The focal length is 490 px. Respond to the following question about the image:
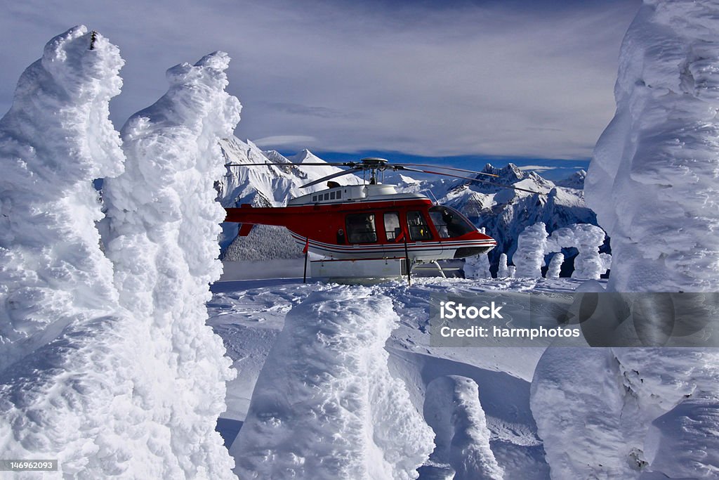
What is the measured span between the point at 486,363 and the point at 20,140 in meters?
7.25

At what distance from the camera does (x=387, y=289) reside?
10195 mm

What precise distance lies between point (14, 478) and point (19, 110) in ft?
5.22

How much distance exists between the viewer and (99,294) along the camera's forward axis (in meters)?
2.37

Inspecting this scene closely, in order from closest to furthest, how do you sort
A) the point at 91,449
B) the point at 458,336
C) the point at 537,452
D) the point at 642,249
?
the point at 91,449 < the point at 642,249 < the point at 537,452 < the point at 458,336

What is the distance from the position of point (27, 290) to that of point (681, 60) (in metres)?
4.02

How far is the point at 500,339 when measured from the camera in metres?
8.76

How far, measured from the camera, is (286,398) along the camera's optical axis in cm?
296

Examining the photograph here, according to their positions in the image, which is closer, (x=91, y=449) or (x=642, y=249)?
(x=91, y=449)

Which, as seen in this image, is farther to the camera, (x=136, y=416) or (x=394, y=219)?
(x=394, y=219)

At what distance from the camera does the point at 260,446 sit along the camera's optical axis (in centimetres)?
293

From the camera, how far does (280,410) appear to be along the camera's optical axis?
9.68ft

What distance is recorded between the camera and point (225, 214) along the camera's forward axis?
295cm

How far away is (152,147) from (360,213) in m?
10.4

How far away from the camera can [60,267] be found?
2283mm

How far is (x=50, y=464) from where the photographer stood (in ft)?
5.88

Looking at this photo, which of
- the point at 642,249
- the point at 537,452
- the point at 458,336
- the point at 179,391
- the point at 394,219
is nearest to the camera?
the point at 179,391

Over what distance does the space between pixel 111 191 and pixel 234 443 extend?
1.68 metres

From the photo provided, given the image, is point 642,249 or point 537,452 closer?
point 642,249

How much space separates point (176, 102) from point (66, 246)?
3.16 feet

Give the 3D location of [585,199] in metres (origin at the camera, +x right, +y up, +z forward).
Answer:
(1.89, 0.34, 4.11)

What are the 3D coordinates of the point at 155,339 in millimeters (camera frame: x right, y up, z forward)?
(-1097, -532, 2648)

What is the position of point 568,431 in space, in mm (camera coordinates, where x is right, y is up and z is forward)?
(1530, -1399, 3607)
